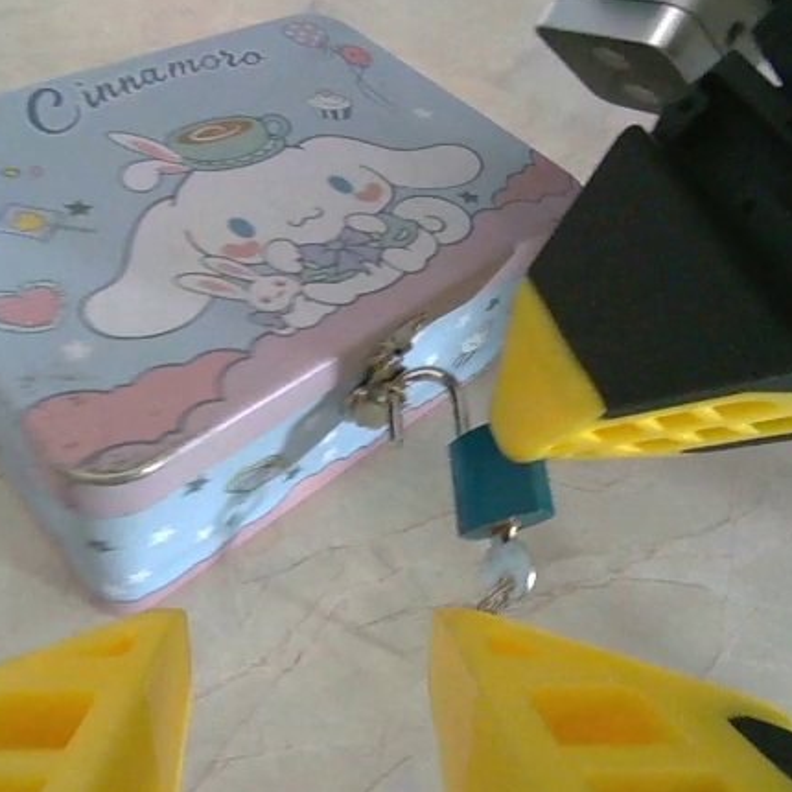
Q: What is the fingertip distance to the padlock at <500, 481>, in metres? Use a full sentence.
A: The padlock at <500, 481> lies roughly 0.088 m from the fingertips.
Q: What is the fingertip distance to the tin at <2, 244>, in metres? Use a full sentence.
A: The tin at <2, 244> lies roughly 0.123 m from the fingertips.
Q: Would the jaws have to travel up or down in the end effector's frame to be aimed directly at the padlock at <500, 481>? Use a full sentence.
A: In the end effector's frame, pointing straight at the padlock at <500, 481> requires the gripper to move down.
